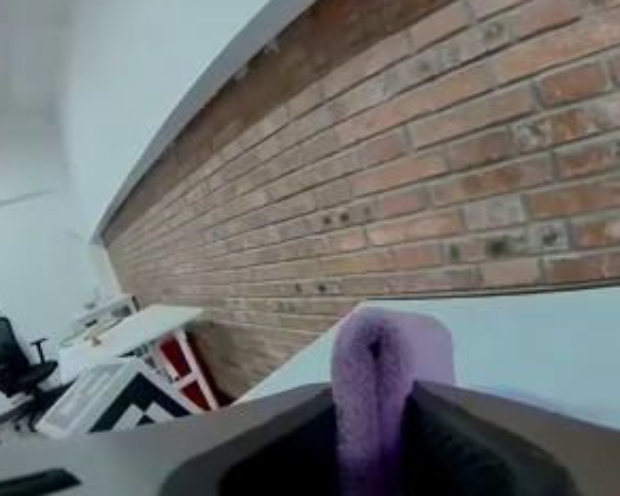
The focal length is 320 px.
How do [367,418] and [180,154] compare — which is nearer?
[367,418]

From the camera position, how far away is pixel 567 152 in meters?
0.37

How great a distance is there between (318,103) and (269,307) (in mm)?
710

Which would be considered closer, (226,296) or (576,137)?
(576,137)

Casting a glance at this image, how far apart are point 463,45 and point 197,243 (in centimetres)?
127.9

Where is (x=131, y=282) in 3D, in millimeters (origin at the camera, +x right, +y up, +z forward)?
(-1624, -316, 2862)

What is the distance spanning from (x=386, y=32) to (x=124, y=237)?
256.1 centimetres

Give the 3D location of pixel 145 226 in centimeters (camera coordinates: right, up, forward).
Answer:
(-100.6, 11.9, 194.5)

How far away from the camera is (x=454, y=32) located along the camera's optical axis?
0.43m

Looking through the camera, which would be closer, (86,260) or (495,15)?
(495,15)

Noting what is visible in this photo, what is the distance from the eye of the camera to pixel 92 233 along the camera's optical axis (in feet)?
9.56

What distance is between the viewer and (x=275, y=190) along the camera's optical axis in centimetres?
89.9

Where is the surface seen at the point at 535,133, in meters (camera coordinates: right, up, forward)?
(0.340, 0.177, 0.397)

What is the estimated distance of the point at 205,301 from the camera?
1.58 m

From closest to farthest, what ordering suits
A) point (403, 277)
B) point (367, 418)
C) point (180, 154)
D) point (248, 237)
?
1. point (367, 418)
2. point (403, 277)
3. point (248, 237)
4. point (180, 154)

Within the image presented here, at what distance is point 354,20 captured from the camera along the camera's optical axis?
555 millimetres

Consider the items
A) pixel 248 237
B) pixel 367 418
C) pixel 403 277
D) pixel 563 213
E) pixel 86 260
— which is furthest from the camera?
pixel 86 260

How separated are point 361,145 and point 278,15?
0.33m

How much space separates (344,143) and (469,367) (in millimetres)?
509

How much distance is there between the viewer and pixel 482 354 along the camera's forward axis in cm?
38.2

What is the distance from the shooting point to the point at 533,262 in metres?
0.46

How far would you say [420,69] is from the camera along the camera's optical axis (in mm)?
498

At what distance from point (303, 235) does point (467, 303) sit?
0.48 metres
